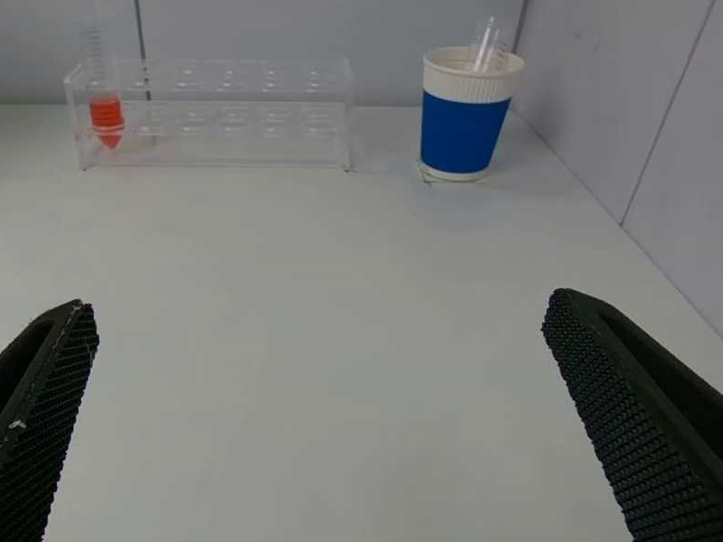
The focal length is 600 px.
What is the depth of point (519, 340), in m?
0.343
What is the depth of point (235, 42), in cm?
63.1
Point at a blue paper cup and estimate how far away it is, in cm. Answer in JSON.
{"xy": [468, 97], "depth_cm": 45.2}
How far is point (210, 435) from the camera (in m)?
0.285
